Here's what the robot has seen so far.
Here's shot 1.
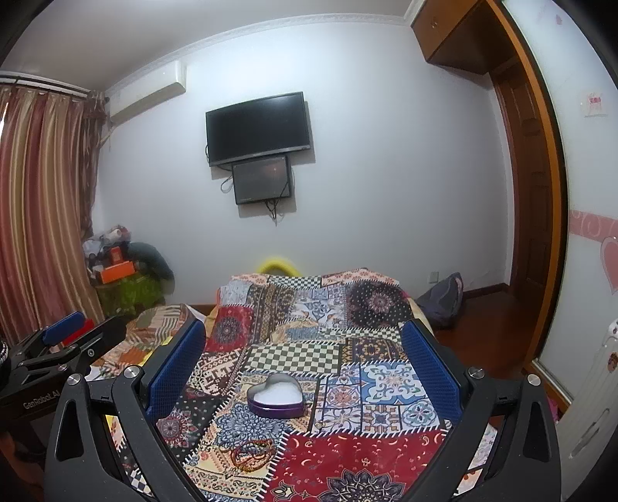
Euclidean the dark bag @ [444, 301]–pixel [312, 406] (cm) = 140
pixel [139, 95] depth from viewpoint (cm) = 136
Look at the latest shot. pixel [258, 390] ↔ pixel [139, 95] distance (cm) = 234
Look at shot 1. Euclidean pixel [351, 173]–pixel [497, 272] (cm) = 162
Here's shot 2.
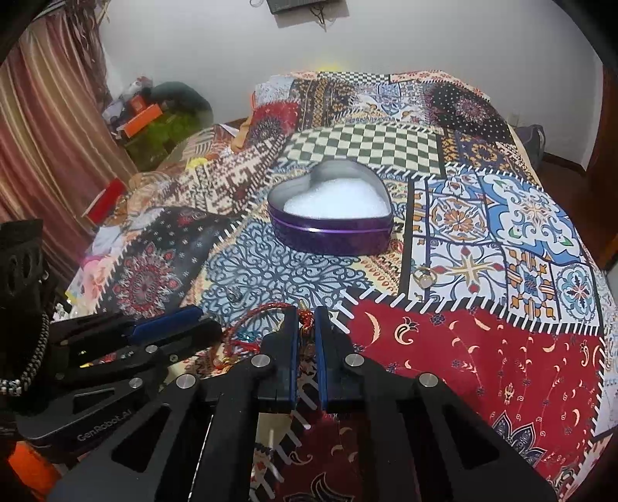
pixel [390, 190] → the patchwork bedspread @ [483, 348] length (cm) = 18
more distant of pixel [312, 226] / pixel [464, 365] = pixel [312, 226]
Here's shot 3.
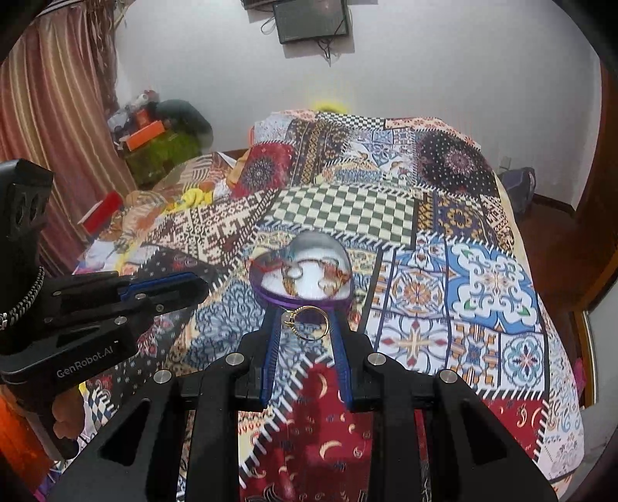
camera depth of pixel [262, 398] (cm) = 7
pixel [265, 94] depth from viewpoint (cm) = 127
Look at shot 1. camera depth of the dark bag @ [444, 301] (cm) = 139
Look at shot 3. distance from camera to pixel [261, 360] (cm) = 8
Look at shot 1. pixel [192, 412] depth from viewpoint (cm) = 34
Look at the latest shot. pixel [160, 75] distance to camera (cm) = 122
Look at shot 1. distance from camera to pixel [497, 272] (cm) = 163
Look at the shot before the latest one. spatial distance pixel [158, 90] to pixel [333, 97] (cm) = 137
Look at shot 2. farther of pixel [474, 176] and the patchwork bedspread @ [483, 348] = pixel [474, 176]
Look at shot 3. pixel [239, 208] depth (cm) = 37
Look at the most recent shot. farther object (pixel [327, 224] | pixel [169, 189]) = pixel [169, 189]
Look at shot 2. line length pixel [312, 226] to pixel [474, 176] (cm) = 21
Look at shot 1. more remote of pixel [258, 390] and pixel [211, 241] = pixel [211, 241]
